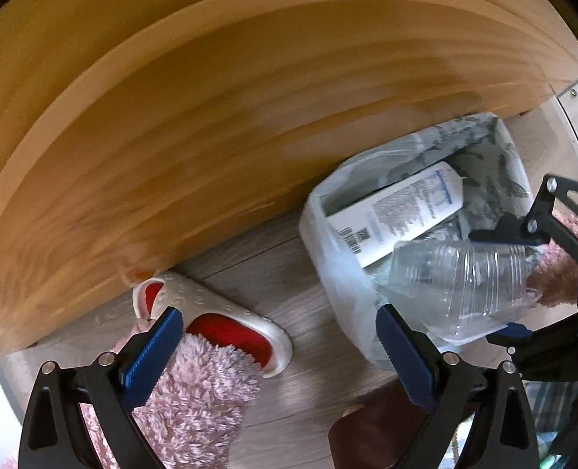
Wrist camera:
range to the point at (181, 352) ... 18 centimeters.
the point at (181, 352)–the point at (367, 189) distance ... 24 centimeters.
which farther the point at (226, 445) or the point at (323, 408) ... The point at (323, 408).
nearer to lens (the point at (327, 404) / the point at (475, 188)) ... The point at (475, 188).
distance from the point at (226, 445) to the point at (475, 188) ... 39 centimeters.
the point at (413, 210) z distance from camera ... 24 centimeters.
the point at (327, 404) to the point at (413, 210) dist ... 31 centimeters.
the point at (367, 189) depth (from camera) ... 24 centimeters.
